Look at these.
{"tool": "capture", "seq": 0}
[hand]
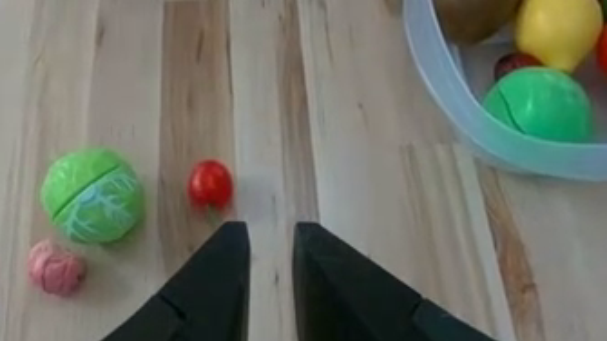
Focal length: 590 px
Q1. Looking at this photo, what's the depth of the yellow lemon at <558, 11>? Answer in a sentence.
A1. From where the picture was taken, the yellow lemon at <558, 11> is about 0.323 metres away.

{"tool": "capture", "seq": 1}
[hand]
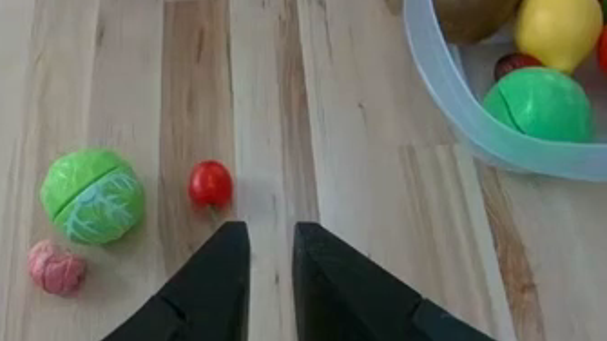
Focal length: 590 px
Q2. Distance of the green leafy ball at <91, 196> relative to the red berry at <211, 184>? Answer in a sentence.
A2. The green leafy ball at <91, 196> lies at a distance from the red berry at <211, 184> of about 0.060 metres.

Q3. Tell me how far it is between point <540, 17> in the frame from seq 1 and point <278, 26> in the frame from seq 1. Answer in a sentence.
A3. From point <540, 17> in the frame from seq 1 to point <278, 26> in the frame from seq 1 it is 0.145 metres.

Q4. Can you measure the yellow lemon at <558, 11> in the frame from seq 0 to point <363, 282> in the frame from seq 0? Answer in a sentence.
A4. As the crow flies, the yellow lemon at <558, 11> in the frame from seq 0 to point <363, 282> in the frame from seq 0 is 0.288 metres.

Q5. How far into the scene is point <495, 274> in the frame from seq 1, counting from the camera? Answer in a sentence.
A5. The photo places point <495, 274> in the frame from seq 1 at a depth of 0.302 metres.

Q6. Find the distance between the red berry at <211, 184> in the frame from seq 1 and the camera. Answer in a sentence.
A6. The depth of the red berry at <211, 184> in the frame from seq 1 is 0.297 metres.

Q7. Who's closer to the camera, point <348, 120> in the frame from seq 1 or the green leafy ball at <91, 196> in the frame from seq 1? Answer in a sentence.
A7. Looking at point <348, 120> in the frame from seq 1 and the green leafy ball at <91, 196> in the frame from seq 1, the camera sits closer to the green leafy ball at <91, 196> in the frame from seq 1.

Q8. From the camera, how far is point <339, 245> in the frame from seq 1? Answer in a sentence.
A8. Point <339, 245> in the frame from seq 1 appears at a camera distance of 0.098 metres.

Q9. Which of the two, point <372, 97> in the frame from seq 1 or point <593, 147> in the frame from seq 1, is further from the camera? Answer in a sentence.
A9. Of point <372, 97> in the frame from seq 1 and point <593, 147> in the frame from seq 1, the one farther from the camera is point <372, 97> in the frame from seq 1.

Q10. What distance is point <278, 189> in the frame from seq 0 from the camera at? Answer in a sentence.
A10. Along the camera's viewing axis, point <278, 189> in the frame from seq 0 is 0.315 metres out.

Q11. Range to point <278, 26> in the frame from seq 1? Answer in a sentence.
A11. Point <278, 26> in the frame from seq 1 is at a depth of 0.361 metres.

